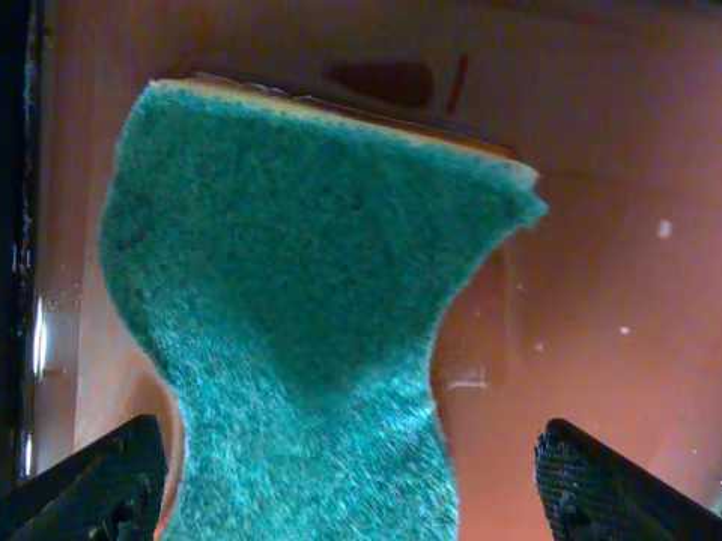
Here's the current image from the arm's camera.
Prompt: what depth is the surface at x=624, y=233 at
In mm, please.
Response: approx. 107 mm

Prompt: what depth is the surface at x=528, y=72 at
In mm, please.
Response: approx. 96 mm

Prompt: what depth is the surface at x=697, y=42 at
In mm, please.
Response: approx. 95 mm

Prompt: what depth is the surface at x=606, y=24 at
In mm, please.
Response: approx. 93 mm

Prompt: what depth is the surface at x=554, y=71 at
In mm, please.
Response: approx. 96 mm

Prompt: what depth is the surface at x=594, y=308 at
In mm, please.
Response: approx. 112 mm

